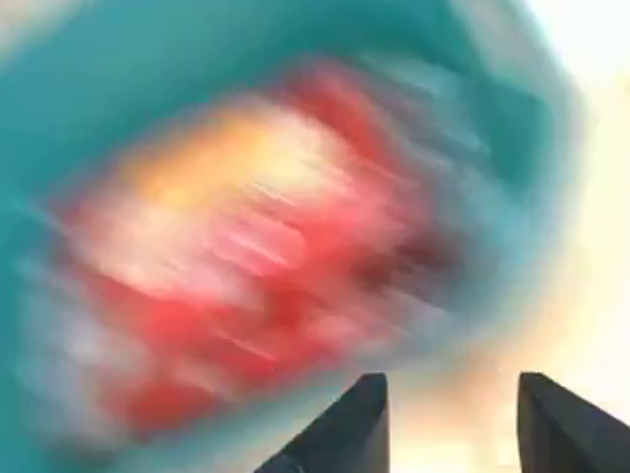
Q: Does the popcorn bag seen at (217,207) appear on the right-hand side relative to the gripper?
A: nope
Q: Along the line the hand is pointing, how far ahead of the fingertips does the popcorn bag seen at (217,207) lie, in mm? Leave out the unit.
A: 196
